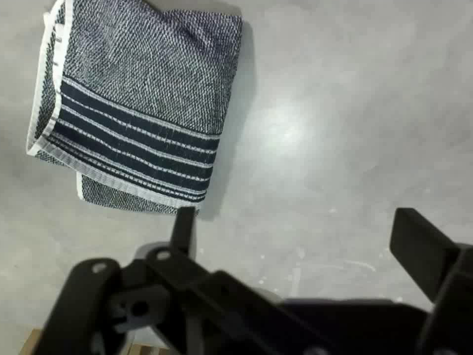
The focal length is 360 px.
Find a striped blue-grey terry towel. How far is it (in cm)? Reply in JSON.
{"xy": [138, 63], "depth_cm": 38.7}
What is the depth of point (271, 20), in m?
0.39
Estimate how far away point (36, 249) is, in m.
0.59
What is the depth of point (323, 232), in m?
0.53
